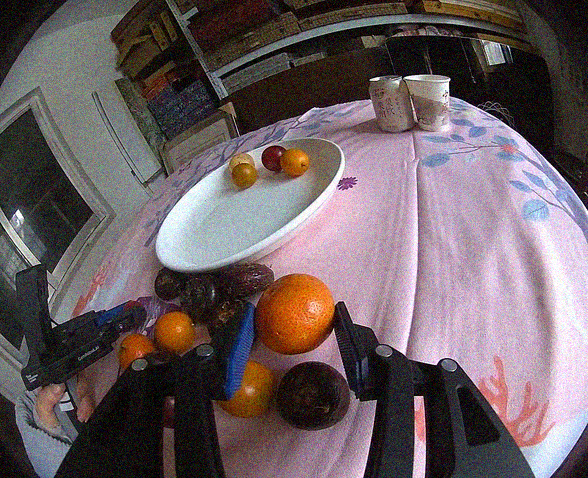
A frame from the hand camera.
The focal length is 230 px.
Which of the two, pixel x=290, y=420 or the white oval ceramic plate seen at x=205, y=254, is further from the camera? I think the white oval ceramic plate seen at x=205, y=254.
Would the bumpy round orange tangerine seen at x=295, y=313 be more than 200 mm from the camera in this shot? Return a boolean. False
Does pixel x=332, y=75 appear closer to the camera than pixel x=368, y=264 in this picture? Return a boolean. False
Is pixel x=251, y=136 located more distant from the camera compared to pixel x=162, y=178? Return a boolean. False
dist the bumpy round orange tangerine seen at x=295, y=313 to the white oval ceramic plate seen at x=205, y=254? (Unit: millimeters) It's about 171 mm.
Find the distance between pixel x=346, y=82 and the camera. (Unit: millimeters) It's roughly 842 mm from the lens.
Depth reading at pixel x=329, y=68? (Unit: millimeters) About 811 mm.
